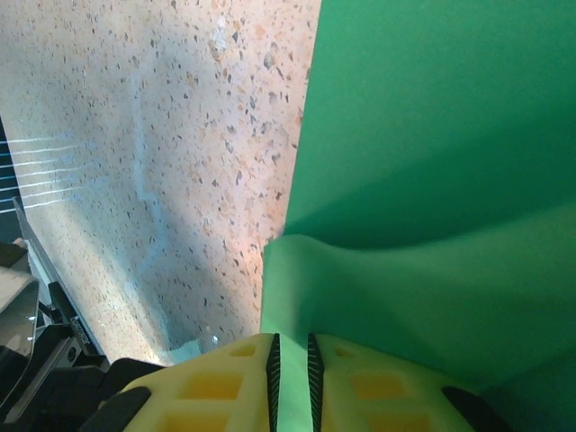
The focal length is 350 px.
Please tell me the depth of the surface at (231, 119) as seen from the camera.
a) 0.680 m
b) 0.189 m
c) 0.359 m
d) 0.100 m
d
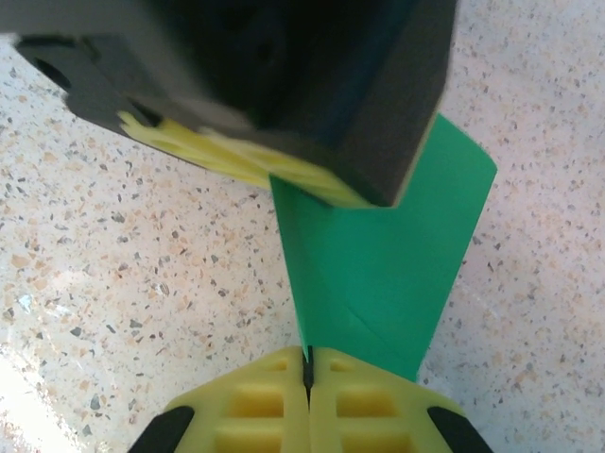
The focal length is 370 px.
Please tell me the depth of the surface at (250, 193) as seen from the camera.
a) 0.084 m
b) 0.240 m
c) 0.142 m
c
